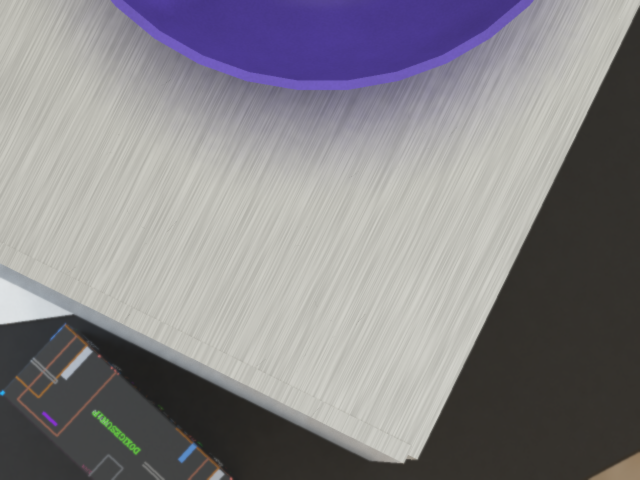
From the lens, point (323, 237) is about 86.4 centimeters away.
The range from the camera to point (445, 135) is 86.7 centimeters.
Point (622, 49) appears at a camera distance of 142.4 centimeters.
